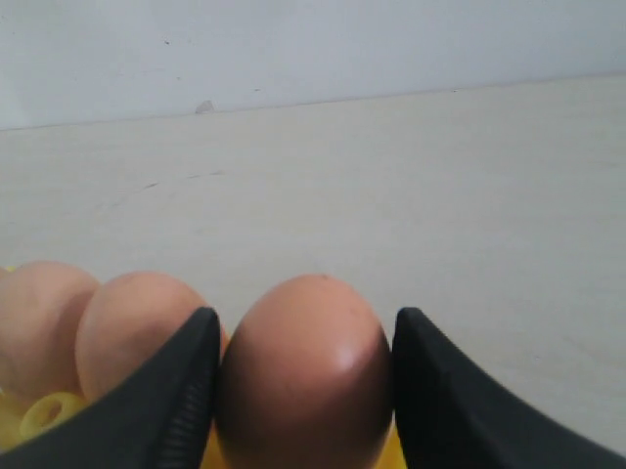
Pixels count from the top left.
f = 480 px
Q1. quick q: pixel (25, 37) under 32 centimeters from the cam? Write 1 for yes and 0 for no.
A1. 0

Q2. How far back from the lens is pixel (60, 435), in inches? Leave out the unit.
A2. 2.6

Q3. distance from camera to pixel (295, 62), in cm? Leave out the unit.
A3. 39.1

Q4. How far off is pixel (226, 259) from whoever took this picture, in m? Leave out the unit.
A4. 0.259

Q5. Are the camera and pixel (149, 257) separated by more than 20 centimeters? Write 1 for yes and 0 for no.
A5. 1

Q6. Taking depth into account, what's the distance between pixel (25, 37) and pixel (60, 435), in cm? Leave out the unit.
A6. 48.6

